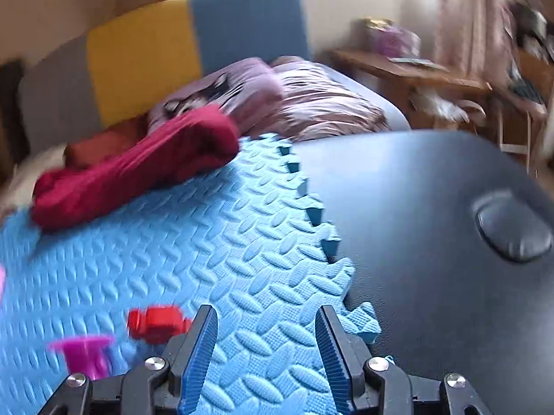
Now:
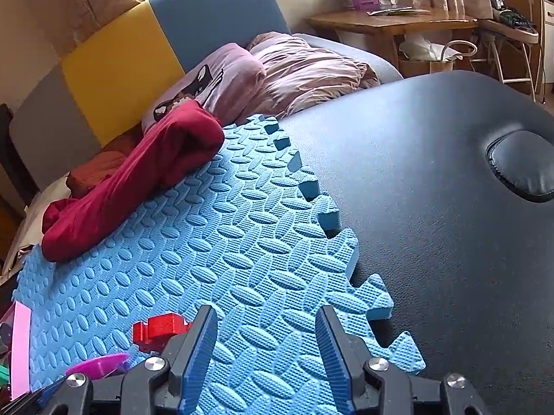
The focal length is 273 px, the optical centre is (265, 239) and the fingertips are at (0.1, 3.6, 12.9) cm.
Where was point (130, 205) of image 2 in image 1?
[133, 192]
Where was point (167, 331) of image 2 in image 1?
[164, 325]
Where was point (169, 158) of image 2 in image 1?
[184, 156]
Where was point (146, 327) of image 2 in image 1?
[143, 318]
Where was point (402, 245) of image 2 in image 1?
[391, 282]
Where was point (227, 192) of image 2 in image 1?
[235, 201]
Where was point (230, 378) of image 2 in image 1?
[219, 379]
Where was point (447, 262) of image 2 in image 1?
[430, 303]
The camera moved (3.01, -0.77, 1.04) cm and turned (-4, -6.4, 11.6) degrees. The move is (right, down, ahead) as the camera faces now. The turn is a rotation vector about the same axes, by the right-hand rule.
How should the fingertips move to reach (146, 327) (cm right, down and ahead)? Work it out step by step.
In image 1: (143, 318)
Lens distortion: too large to triangulate
Depth by eye: about 17.5 cm
Right of the camera: about -8.5 cm
Down from the camera: about 6.4 cm
From the fingertips = (right, down, depth) - fingertips = (-8.5, 6.4, 17.5) - (0.1, 3.6, 12.9) = (-8.6, 2.8, 4.6) cm
Between the fingers? no
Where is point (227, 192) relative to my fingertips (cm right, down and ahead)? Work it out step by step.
In image 1: (235, 201)
Lens distortion: small
With the camera's turn undone = (235, 201) rotated by (4, 6.4, -11.6) degrees = (256, 186)
Shift in x = 256 - 227 = 29 px
Pixels from centre = 256 - 265 = -9 px
Depth = (focal length * move right - pixels from centre * move ahead) / shift = (273 * 3.01 - (-9) * 1.04) / 29 = (821.73 - (-9.36)) / 29 = 831.09 / 29 = 28.7 cm
Right of the camera = (x - centre x) * depth / focal length = (227 - 265) * 28.7 / 273 = -4.0 cm
Down from the camera = (y - centre y) * depth / focal length = (192 - 239) * 28.7 / 273 = -4.9 cm
From the fingertips = (right, down, depth) - fingertips = (-4.0, -4.9, 28.7) - (0.1, 3.6, 12.9) = (-4.1, -8.5, 15.8) cm
Between the fingers? no
